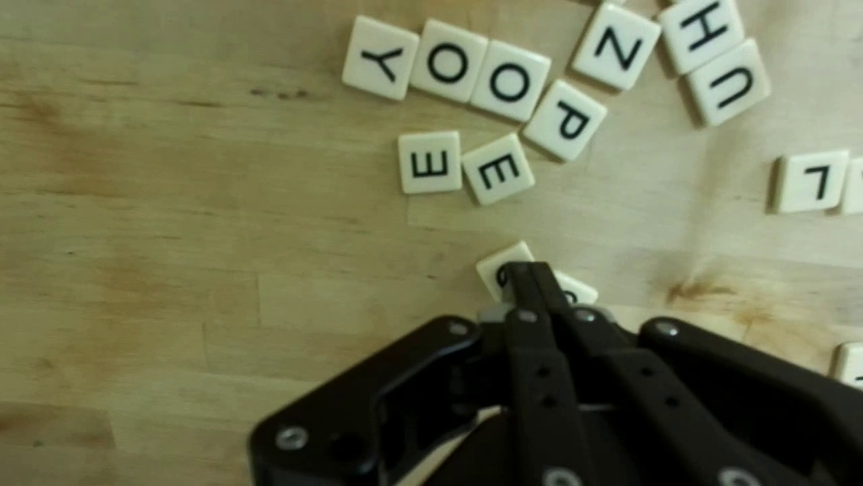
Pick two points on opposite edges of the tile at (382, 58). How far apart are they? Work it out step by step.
Physical size ≈ 1.9 cm
Edge pixels: (348, 49), (412, 66)
Size in the image = √((412 − 348)² + (66 − 49)²) = 66 px
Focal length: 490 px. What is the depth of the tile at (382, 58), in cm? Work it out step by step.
Depth = focal length × physical size / size in the image = 490 × 1.9 / 66 = 14.1 cm
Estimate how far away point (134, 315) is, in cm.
18.2
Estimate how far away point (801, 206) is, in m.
0.160
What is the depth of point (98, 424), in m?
0.205
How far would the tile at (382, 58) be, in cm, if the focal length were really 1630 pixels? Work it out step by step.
Depth = focal length × physical size / size in the image = 1630 × 1.9 / 66 = 46.9 cm
